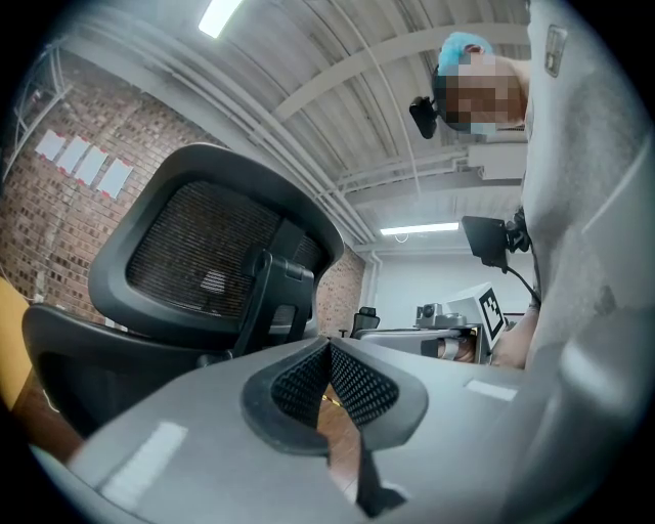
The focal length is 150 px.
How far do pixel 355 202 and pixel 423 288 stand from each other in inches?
83.84

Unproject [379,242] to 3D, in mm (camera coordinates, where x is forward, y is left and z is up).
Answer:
(3065, -1058, 385)

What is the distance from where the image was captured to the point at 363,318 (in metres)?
2.668

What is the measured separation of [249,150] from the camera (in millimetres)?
1443

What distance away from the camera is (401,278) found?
307.8 centimetres

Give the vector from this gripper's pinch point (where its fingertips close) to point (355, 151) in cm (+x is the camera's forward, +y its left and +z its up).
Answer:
(161.7, -35.1, 145.4)

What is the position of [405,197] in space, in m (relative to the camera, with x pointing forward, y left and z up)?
(1.896, -1.070, 0.875)

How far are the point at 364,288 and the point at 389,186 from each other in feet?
7.651

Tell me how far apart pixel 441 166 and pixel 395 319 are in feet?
9.072

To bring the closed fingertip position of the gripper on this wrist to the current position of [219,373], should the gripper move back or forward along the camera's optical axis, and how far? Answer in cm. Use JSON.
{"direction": "back", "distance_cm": 5.4}

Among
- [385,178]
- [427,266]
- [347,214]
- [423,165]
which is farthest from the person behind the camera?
[427,266]

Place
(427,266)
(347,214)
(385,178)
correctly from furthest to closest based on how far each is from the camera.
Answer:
(427,266) > (347,214) > (385,178)

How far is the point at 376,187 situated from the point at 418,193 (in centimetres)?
67.8

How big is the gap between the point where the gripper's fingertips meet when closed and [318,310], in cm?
248.3

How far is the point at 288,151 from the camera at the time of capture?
58.06 inches

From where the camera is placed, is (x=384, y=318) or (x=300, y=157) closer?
(x=300, y=157)

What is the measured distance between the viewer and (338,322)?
2.891 metres

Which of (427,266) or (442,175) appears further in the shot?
(427,266)

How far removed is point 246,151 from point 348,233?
7.507 feet

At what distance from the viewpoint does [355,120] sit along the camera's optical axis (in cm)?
132.7

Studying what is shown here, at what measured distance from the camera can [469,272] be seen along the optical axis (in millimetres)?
2336

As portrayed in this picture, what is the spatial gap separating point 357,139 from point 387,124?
0.395m

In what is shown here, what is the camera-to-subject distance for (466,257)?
2.434 m

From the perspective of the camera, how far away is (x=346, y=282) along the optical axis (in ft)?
10.192

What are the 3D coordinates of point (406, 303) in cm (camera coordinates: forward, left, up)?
(286.5, -160.2, -86.7)

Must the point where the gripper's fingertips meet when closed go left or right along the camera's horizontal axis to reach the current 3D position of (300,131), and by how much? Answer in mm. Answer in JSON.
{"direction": "left", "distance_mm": 338}

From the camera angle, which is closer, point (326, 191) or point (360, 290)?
point (326, 191)
